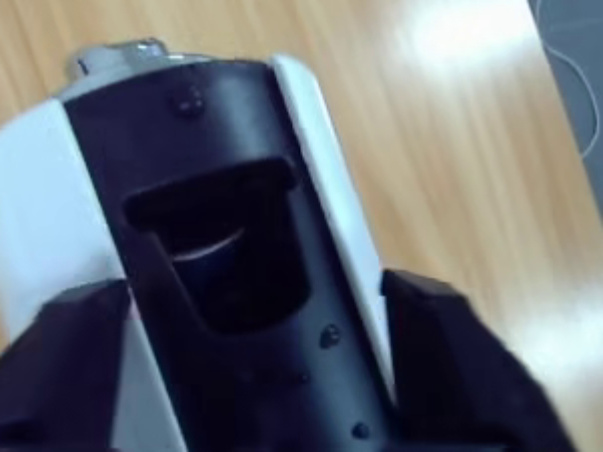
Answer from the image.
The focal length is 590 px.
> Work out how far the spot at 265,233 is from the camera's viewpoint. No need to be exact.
14 centimeters
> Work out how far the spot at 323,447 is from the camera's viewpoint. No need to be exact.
13 centimeters
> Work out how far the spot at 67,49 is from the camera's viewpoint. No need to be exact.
35 centimeters
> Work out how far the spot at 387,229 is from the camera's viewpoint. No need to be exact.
40 centimeters
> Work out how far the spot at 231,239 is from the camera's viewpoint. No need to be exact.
14 centimeters
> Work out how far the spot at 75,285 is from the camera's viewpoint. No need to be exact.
12 centimeters
